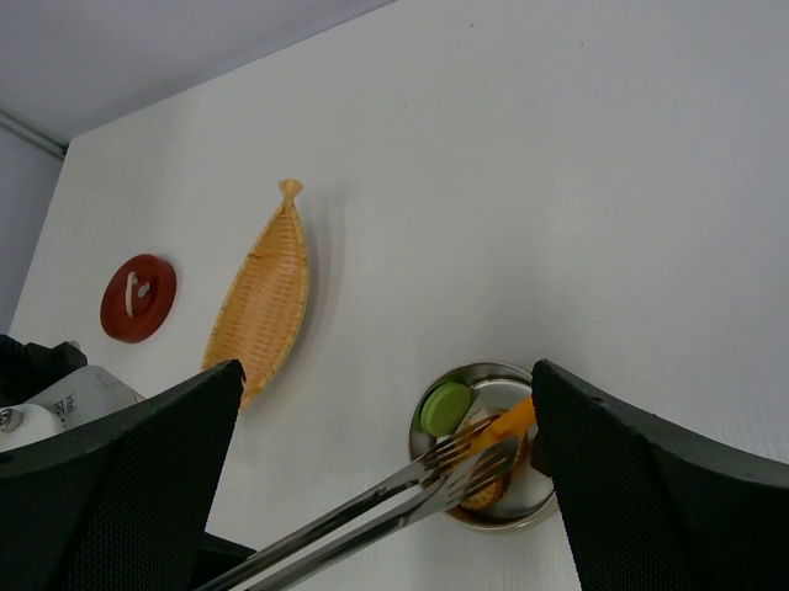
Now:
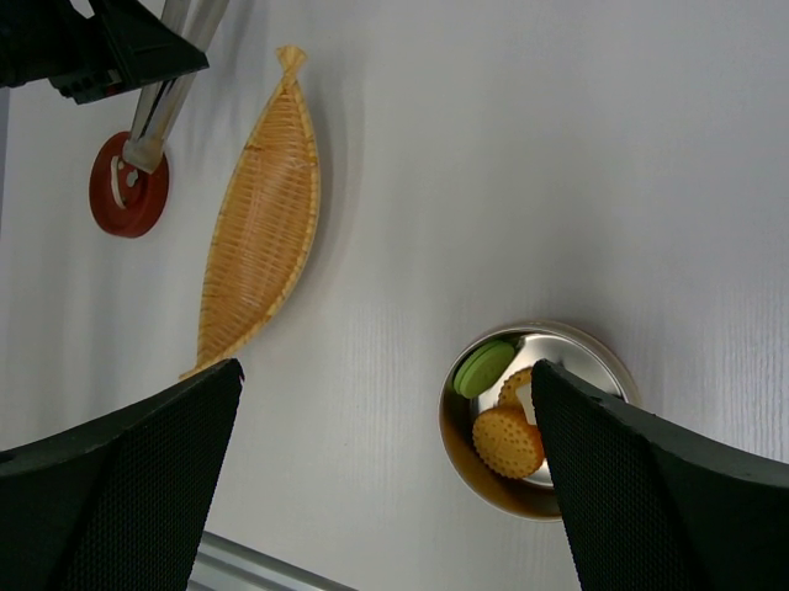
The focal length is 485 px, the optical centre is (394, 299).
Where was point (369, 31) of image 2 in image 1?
[349, 174]
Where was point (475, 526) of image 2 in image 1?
[448, 574]
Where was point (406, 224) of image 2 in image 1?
[378, 309]
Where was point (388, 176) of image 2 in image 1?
[364, 273]
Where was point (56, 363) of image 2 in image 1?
hidden
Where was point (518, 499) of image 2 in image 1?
[482, 522]
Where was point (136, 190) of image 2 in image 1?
[145, 300]
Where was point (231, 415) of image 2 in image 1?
on the gripper
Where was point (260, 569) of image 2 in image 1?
out of view
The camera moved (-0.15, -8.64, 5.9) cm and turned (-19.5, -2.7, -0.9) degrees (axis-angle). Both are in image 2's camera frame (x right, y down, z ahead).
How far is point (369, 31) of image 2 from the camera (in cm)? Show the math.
Match in image 1: (349, 174)
Lens distortion: small
Without the rotation = (349, 174) rotated by (19.5, 2.7, 0.9) degrees = (370, -27)
Shift in y = -27 - 31 = -58 px
Pixels from centre = -27 - 299 = -326 px
Depth = (focal length * move down - pixels from centre * move ahead) / shift = (485 * (-8.64) - (-326) * 5.9) / (-58) = (-4190.4 - (-1923.4)) / (-58) = -2267 / (-58) = 39.1 cm
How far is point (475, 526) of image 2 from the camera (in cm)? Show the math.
Match in image 1: (448, 574)
Lens distortion: small
Without the rotation = (448, 574) rotated by (19.5, 2.7, 0.9) degrees = (461, 387)
Shift in y = 387 - 526 = -139 px
Pixels from centre = 387 - 299 = 88 px
Depth = (focal length * move down - pixels from centre * move ahead) / shift = (485 * (-8.64) - 88 * 5.9) / (-139) = (-4190.4 - 519.2) / (-139) = -4709.6 / (-139) = 33.9 cm
